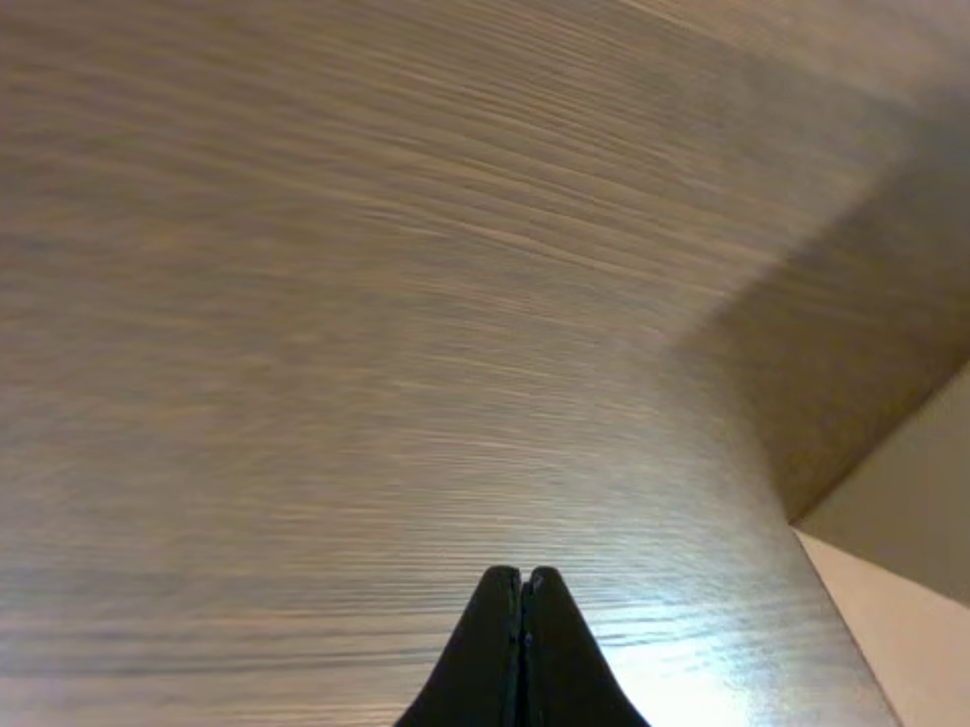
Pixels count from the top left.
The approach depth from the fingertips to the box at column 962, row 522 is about 5 inches.
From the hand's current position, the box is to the right.
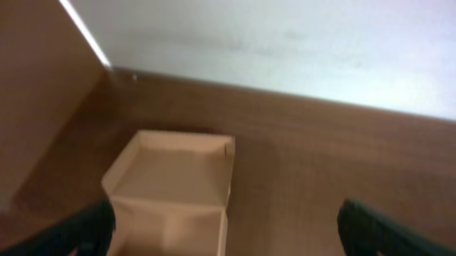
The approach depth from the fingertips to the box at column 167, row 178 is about 13 inches.
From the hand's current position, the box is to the left.
